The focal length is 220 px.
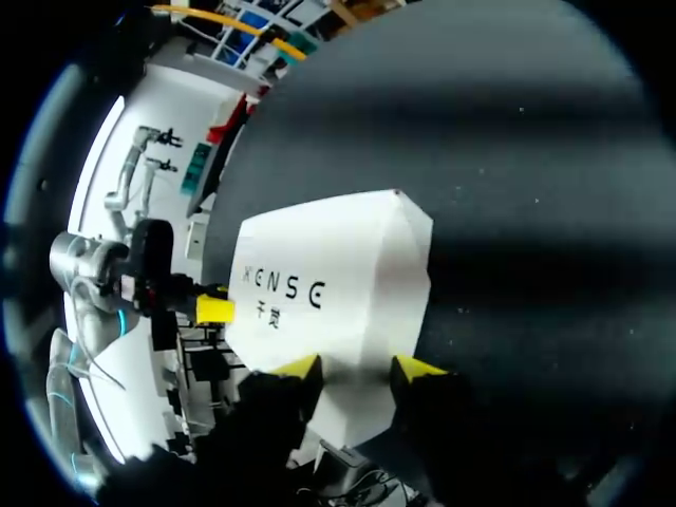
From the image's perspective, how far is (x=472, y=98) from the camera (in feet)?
0.36

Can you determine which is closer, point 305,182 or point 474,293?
point 474,293

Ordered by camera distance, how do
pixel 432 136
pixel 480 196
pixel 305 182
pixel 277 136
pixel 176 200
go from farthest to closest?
pixel 176 200 > pixel 277 136 > pixel 305 182 > pixel 432 136 > pixel 480 196

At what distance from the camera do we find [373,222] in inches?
4.15

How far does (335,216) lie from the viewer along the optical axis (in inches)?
4.83

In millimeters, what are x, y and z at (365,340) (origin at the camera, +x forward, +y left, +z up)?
(100, -6, -32)

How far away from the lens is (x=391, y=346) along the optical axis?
4.33 inches

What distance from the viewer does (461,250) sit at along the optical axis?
0.12 meters

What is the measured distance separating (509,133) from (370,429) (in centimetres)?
20.7

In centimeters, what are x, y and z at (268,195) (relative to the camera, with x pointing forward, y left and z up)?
(29.0, 12.2, 10.9)

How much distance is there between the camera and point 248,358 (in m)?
0.17

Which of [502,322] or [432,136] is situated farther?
[432,136]

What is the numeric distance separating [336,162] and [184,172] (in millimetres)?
3075

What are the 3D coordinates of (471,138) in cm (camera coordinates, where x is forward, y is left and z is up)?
(11.4, -8.0, 8.9)

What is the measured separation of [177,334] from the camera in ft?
4.19

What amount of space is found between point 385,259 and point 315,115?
0.877 feet

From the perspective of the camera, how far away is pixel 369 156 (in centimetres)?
17.2

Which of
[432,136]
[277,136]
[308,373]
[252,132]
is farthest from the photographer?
[252,132]

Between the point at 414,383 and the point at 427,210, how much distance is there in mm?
102

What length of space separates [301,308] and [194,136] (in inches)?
132.23

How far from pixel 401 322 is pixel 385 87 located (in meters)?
0.23

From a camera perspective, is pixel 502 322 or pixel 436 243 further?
pixel 436 243

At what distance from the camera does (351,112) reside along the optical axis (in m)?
0.20
